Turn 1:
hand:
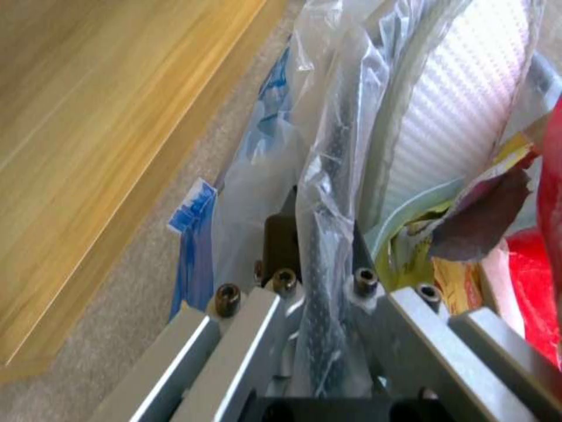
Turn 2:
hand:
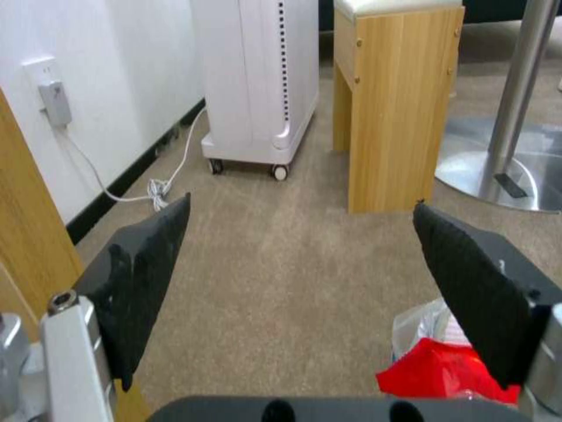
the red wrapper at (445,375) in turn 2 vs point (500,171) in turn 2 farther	Point (500,171) in turn 2
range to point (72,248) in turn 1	31.9 cm
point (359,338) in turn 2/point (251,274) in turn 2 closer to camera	Point (359,338) in turn 2
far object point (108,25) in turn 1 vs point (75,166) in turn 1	Point (108,25) in turn 1
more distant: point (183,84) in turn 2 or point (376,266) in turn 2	Point (183,84) in turn 2
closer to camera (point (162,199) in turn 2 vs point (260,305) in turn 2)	Point (260,305) in turn 2
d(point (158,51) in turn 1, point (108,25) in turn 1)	7.3 cm
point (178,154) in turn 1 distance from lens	43.3 cm
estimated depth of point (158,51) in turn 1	40.0 cm
